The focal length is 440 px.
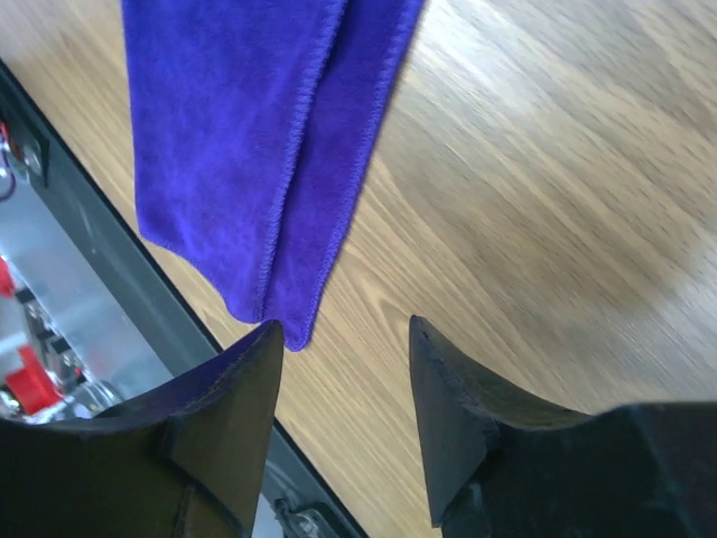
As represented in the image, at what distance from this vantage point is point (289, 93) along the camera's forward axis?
17.9 cm

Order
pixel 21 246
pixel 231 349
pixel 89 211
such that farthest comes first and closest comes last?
pixel 21 246
pixel 89 211
pixel 231 349

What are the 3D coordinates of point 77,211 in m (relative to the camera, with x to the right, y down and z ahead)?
(-0.281, -0.061, 0.436)

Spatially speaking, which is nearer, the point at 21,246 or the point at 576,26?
the point at 576,26

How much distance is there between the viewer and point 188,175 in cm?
25.5

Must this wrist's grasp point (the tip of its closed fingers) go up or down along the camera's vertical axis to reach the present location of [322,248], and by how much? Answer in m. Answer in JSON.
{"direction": "up", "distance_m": 0.031}

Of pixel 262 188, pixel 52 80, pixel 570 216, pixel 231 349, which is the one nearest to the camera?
pixel 231 349

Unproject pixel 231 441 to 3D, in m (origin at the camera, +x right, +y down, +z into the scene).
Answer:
(-0.026, 0.034, 0.090)

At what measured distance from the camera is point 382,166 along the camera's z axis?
0.174 meters

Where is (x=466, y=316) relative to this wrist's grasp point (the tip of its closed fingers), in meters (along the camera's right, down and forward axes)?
(0.048, -0.001, 0.031)

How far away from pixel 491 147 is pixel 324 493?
1.034 feet

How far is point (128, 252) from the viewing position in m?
0.399

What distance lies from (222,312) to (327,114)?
19.7 cm

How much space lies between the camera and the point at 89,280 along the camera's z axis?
514mm

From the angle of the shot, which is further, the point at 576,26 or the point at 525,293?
the point at 525,293

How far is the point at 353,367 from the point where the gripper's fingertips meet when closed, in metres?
0.104

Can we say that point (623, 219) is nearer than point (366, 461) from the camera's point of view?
Yes

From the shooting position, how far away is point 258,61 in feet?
0.597

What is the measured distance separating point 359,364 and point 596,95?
172 millimetres

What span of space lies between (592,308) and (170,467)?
0.438 feet

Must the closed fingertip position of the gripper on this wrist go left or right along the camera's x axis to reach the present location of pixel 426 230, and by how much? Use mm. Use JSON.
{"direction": "right", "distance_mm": 31}

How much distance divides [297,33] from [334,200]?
0.217ft

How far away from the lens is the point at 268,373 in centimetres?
12.4

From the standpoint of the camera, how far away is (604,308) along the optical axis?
14.2 centimetres

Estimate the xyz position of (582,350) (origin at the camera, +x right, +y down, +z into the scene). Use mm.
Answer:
(77, 27, 154)

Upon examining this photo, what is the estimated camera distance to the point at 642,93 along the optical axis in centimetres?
11.1

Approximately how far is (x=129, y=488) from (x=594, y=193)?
133 millimetres
